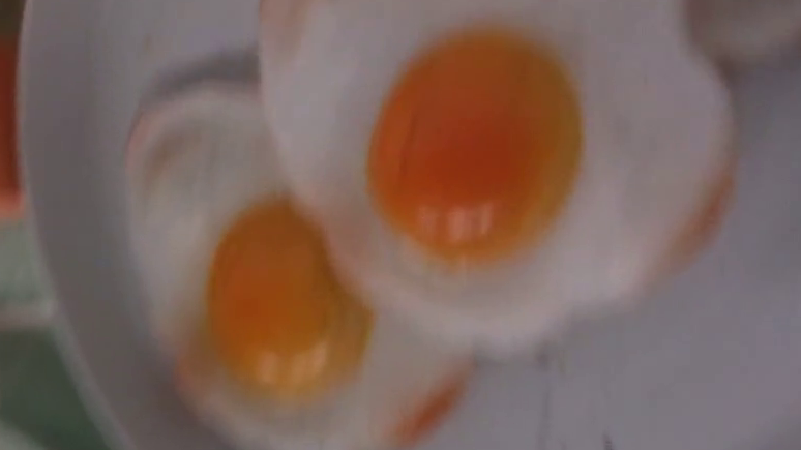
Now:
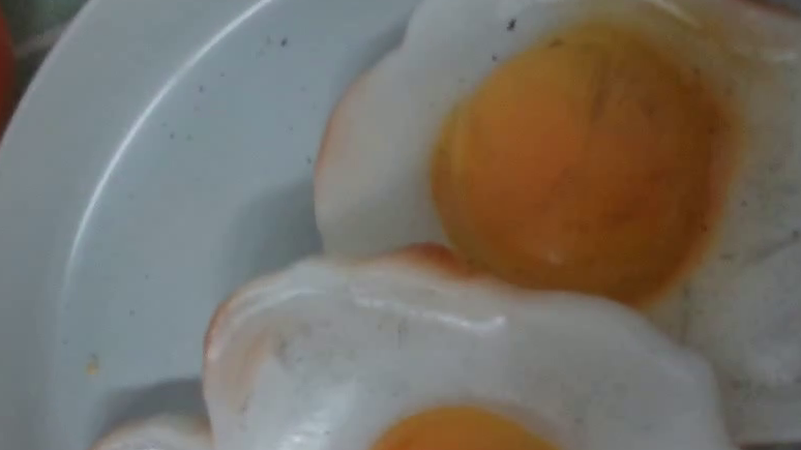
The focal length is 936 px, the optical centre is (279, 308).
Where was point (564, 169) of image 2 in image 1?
out of view
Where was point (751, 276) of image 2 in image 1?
out of view
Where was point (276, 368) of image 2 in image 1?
[325, 6]
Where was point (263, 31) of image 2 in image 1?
out of view
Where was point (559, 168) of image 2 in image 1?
out of view
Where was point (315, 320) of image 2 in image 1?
out of view
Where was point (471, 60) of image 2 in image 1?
out of view
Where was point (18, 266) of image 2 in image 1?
out of view
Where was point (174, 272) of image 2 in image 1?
out of view
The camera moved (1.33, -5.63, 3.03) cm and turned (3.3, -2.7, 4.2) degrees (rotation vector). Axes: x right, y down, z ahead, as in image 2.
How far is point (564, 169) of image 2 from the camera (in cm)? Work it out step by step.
In image 1: out of view, so can't triangulate
Depth: about 13.1 cm
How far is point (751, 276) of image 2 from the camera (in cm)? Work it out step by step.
In image 1: out of view, so can't triangulate
Depth: about 12.4 cm
